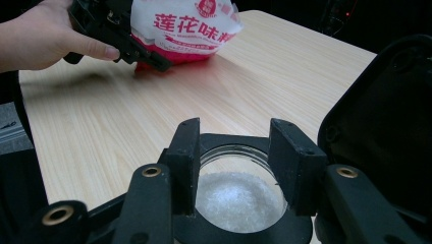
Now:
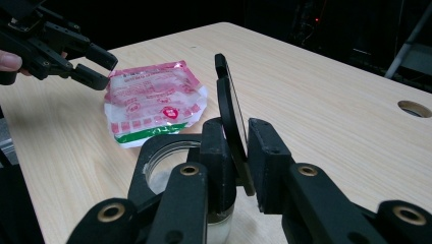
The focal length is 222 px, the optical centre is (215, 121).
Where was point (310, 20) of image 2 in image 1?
[340, 15]
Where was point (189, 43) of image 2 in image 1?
hidden
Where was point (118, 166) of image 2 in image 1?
[144, 163]
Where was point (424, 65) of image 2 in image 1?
out of view
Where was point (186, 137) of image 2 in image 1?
[237, 140]
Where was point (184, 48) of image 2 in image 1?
hidden
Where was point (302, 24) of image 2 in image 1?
[331, 19]
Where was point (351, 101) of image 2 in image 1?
hidden
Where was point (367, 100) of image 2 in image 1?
hidden
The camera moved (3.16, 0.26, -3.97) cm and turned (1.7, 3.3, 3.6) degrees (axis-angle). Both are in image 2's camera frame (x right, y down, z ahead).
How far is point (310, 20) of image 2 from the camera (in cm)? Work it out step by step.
In image 1: (340, 15)
Lens distortion: small
With the camera's turn undone = (340, 15) rotated by (-1.7, -3.3, -3.6) degrees = (316, 19)
Shift in x = 316 - 310 = 6 px, too small to triangulate
Estimated depth ~ 183.7 cm
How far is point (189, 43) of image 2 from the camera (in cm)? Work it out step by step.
In image 1: hidden, so can't triangulate
Estimated depth ~ 56.4 cm
